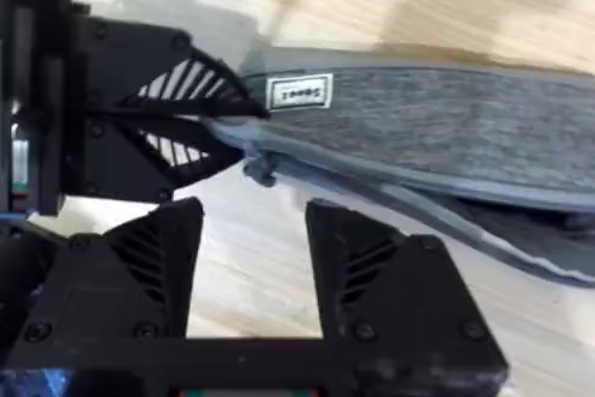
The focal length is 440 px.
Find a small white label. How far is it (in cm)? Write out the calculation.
Position in the image: (295, 91)
Edges: (266, 93), (331, 90)
Span in pixels = sqrt((331 - 266)**2 + (93 - 90)**2) = 65 px
Real span ~ 3.6 cm
Distance = focal length * real span / span in pixels = 440 * 3.6 / 65 = 24.4 cm
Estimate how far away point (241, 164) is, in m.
0.32
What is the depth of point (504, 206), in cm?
20.7
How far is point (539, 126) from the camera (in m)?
0.20
